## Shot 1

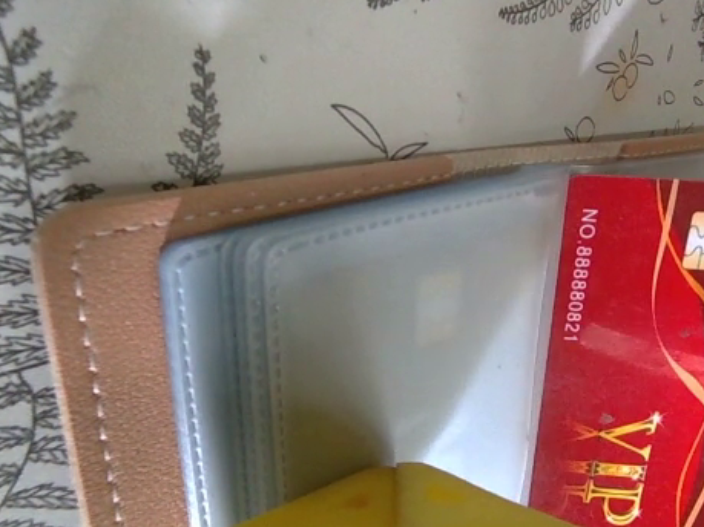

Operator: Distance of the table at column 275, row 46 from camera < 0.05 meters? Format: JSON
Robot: {"estimate": false}
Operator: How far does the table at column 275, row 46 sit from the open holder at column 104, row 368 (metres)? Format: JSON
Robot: {"estimate_m": 0.043}
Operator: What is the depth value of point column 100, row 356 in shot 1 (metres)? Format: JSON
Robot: {"estimate_m": 0.066}
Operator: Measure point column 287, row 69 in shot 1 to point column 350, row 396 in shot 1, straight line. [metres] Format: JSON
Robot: {"estimate_m": 0.044}
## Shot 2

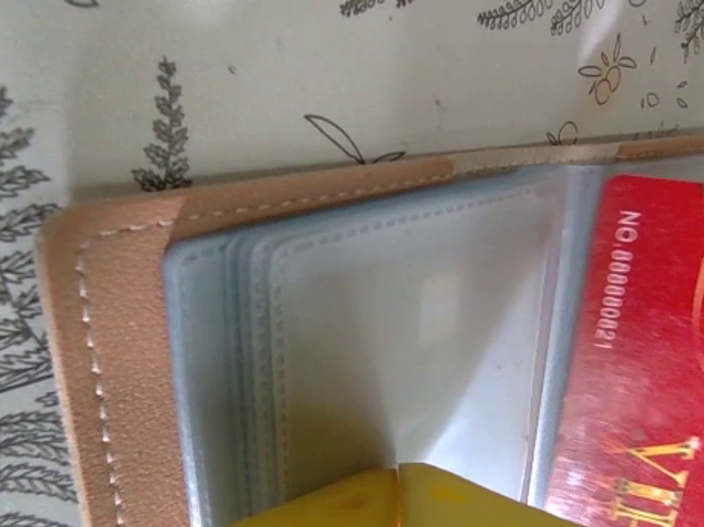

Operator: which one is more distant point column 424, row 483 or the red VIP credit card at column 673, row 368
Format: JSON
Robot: {"estimate": "red VIP credit card at column 673, row 368"}
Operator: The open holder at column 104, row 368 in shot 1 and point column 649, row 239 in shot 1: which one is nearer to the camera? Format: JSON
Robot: {"estimate": "open holder at column 104, row 368 in shot 1"}
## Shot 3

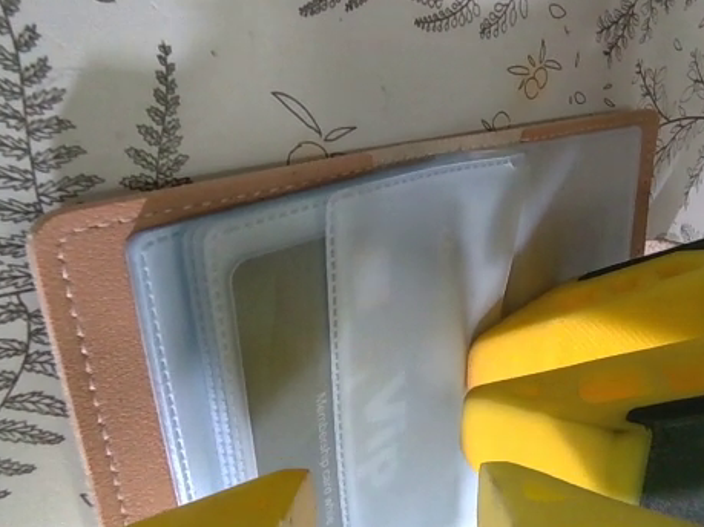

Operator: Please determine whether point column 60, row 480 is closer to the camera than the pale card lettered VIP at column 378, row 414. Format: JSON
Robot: {"estimate": true}
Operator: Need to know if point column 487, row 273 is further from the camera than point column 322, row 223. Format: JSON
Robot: {"estimate": true}
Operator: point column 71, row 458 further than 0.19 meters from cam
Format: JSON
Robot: {"estimate": false}
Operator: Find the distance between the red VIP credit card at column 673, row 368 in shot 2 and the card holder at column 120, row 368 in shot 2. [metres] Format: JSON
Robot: {"estimate_m": 0.097}
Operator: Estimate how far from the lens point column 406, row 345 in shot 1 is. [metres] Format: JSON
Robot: {"estimate_m": 0.087}
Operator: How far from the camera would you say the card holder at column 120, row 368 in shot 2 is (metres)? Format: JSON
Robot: {"estimate_m": 0.071}
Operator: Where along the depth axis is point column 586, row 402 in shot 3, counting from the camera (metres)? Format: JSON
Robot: {"estimate_m": 0.096}
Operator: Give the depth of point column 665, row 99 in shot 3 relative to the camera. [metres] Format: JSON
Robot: {"estimate_m": 0.177}
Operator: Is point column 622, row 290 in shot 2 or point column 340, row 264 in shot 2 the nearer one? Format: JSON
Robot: {"estimate": "point column 340, row 264 in shot 2"}
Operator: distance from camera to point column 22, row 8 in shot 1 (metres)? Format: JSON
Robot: {"estimate_m": 0.059}
